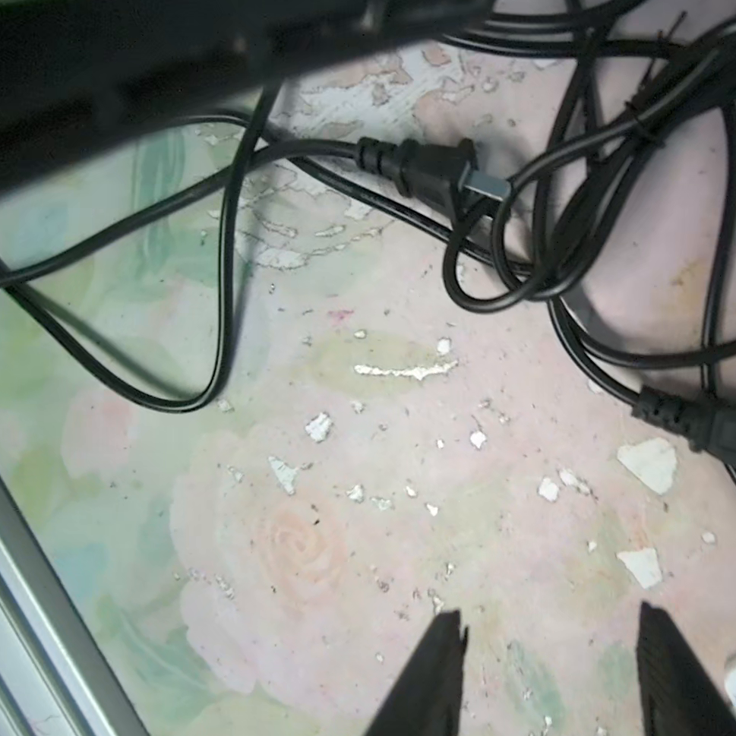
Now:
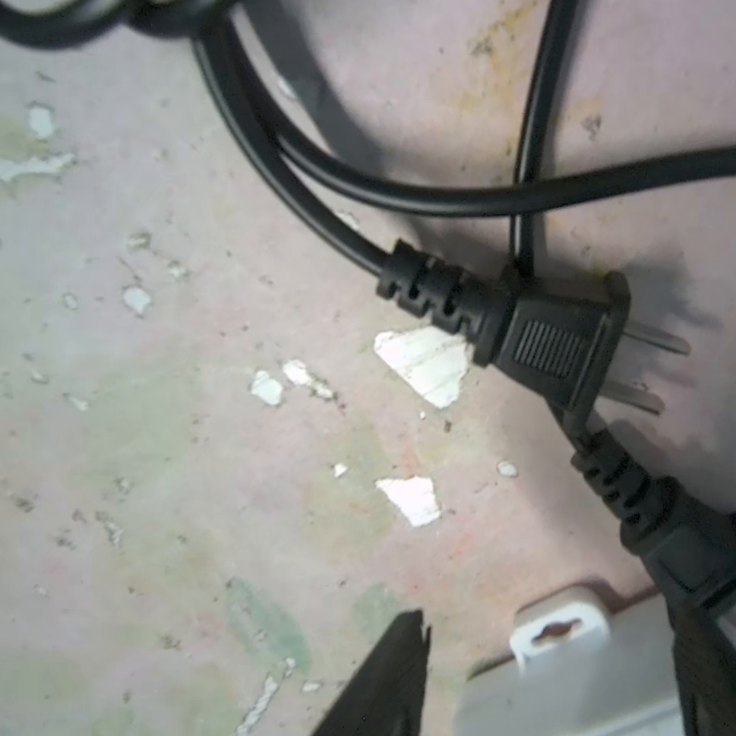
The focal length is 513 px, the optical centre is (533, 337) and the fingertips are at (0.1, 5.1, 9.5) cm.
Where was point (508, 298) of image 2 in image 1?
[711, 409]
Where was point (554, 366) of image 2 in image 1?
out of view
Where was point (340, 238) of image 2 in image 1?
[611, 386]
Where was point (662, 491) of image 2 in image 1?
out of view
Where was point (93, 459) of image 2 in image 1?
[433, 549]
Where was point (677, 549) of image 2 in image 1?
out of view
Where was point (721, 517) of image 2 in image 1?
out of view
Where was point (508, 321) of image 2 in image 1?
[712, 423]
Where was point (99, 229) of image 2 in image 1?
[463, 399]
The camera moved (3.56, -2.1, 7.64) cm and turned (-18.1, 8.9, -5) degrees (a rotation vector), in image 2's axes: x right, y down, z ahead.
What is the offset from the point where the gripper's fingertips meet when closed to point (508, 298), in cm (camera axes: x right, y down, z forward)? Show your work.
Same point in image 1: (711, 409)
Lens distortion: small
Without the rotation = (711, 409) rotated by (18.1, -8.9, 5) degrees = (626, 257)
Shift in x = 626 - 508 = 118 px
Pixels from centre = 626 - 533 = 93 px
Depth = (focal length · move right - pixels from centre · move ahead) / shift = (513 · 3.56 - 93 · 7.64) / 118 = (1826.28 - 710.52) / 118 = 1115.76 / 118 = 9.5 cm
Right of the camera = (x - centre x) · depth / focal length = (508 - 533) · 9.5 / 513 = -0.5 cm
Down from the camera = (y - centre y) · depth / focal length = (298 - 337) · 9.5 / 513 = -0.7 cm
From the fingertips = (right, down, depth) - fingertips = (-0.5, -0.7, 9.5) - (0.1, 5.1, 9.5) = (-0.6, -5.8, 0.0) cm
Would closing now pinch that exact spot? no
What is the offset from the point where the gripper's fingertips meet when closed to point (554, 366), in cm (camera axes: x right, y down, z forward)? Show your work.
Same point in image 1: out of view, so can't triangulate
Depth by eye ≈ 10.2 cm
Right of the camera = (x - centre x) · depth / focal length = (554 - 533) · 10.2 / 513 = 0.4 cm
Down from the camera = (y - centre y) · depth / focal length = (366 - 337) · 10.2 / 513 = 0.6 cm
From the fingertips = (right, down, depth) - fingertips = (0.4, 0.6, 10.2) - (0.1, 5.1, 9.5) = (0.3, -4.5, 0.7) cm
Would closing now pinch that exact spot? no
